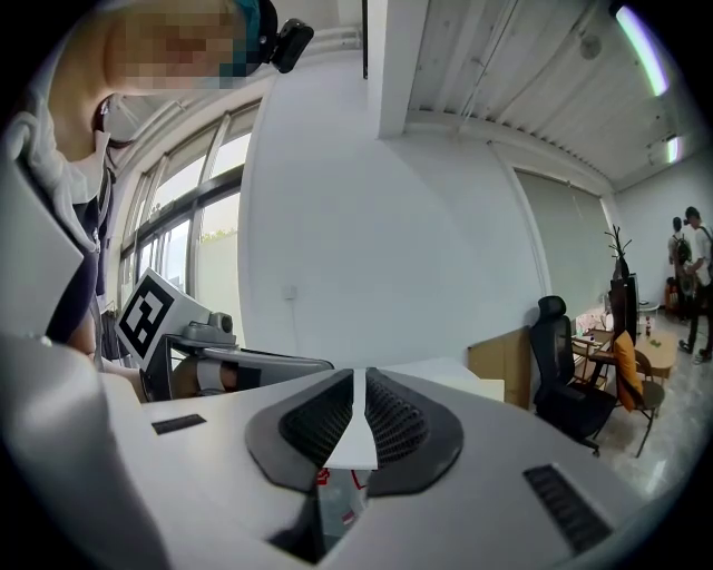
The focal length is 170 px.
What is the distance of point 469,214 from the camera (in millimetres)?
1028

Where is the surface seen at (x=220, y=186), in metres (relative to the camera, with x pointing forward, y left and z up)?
(1.310, 1.444, 1.026)

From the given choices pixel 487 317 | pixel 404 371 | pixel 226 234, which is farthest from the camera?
pixel 226 234

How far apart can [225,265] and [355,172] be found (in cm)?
133.1

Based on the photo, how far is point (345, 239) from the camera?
101.3 centimetres

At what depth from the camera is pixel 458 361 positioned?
3.054ft

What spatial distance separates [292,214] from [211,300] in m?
1.085

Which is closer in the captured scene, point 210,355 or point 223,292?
point 210,355

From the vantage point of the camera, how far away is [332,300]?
983 millimetres

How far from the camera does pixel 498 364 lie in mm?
886

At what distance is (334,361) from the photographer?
0.946 m

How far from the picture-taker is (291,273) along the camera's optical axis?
1003mm

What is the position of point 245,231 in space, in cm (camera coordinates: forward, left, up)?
(102.7, 79.5, 37.8)

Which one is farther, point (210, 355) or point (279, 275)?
point (279, 275)

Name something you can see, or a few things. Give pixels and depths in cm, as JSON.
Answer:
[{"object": "table", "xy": [446, 369], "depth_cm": 65.9}]

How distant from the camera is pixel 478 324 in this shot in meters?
0.955

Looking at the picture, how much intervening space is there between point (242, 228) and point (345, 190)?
2.557ft

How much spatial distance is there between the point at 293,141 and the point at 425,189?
1.139 m
